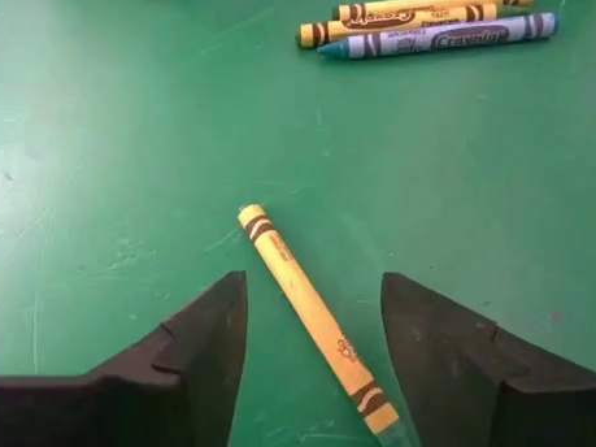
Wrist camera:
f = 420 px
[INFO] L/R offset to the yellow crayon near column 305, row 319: Left 2 mm
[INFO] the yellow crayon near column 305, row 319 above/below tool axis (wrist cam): Down 16 mm
